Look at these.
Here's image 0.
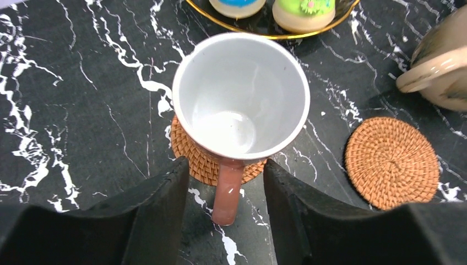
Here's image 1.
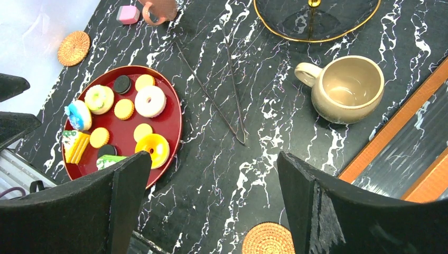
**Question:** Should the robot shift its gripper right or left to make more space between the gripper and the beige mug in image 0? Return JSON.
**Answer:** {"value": "left"}

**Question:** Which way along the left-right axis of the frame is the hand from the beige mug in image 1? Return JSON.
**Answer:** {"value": "left"}

